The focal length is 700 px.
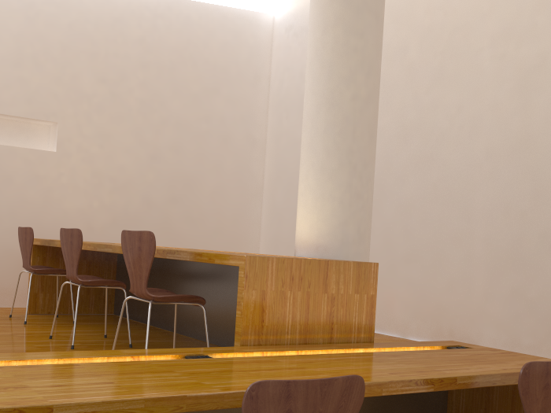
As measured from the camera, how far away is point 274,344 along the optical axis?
3.00 m

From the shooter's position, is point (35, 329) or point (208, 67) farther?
point (208, 67)

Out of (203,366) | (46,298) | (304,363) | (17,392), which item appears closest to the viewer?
(17,392)

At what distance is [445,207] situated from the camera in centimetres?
536

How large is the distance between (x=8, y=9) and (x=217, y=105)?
7.07ft

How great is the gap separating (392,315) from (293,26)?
3.19 meters

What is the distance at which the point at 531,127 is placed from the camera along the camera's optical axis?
15.8ft

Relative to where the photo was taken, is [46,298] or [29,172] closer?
[46,298]

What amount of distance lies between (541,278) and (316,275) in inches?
85.6

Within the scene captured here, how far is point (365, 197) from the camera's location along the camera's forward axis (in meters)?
3.89

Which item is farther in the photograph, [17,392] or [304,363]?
[304,363]

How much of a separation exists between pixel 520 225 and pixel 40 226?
3.91 m

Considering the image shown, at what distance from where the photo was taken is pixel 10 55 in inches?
233

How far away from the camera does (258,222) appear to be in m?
7.35

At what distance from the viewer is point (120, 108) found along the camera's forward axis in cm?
649

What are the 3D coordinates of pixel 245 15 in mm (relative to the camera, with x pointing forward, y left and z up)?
(7298, 316, 1970)

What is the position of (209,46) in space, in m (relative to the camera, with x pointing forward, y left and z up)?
(7.05, 0.66, 1.60)

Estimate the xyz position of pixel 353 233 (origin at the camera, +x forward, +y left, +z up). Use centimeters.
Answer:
(383, -43, -15)

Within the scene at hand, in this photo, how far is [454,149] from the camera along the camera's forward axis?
5.34 metres

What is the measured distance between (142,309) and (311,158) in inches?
87.1

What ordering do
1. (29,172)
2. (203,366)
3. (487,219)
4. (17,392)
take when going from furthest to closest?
(29,172) → (487,219) → (203,366) → (17,392)

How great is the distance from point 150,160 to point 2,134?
1349 millimetres

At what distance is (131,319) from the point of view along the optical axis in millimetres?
5568
